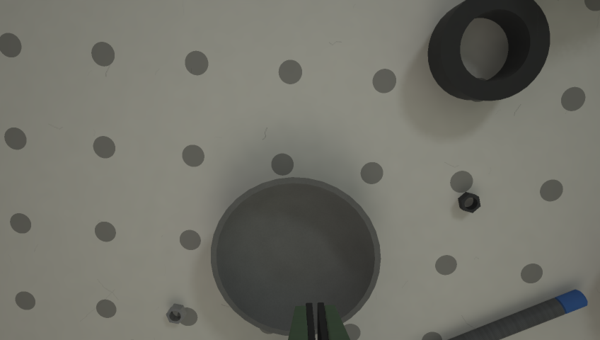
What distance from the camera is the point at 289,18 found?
7.39 inches

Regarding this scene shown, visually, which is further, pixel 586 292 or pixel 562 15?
pixel 586 292

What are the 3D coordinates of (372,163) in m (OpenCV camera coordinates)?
(0.040, -0.004, 0.201)

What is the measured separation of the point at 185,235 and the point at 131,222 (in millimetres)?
32

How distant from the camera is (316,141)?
0.655 feet

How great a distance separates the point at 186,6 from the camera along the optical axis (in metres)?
0.188

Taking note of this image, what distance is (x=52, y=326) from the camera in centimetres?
22.6

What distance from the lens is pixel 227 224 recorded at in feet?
0.621

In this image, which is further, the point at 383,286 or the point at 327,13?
the point at 383,286

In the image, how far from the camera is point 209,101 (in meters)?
0.197

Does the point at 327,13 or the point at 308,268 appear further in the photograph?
the point at 308,268

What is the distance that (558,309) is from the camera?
206 millimetres

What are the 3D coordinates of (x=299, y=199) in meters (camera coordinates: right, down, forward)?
(0.000, 0.016, 0.200)

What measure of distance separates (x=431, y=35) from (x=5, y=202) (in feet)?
0.831

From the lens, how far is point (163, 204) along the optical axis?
0.209 m

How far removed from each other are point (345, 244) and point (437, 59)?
10.7cm

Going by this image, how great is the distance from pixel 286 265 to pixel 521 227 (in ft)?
0.439
